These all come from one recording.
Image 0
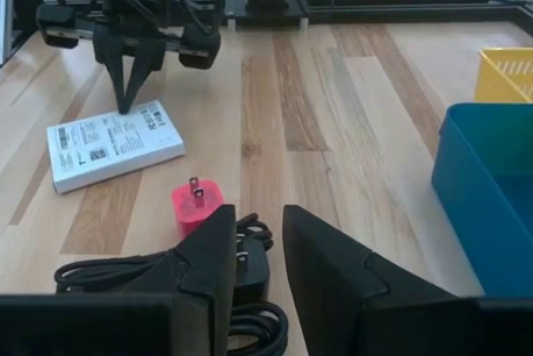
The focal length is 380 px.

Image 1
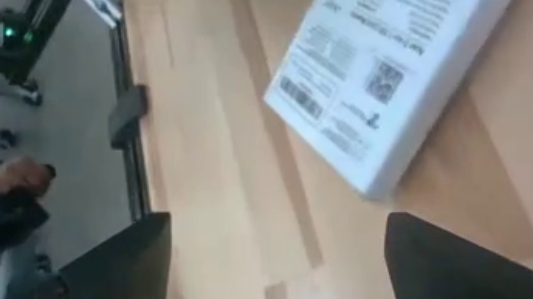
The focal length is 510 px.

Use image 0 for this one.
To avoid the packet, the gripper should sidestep right.
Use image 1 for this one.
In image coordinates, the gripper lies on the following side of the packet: left.
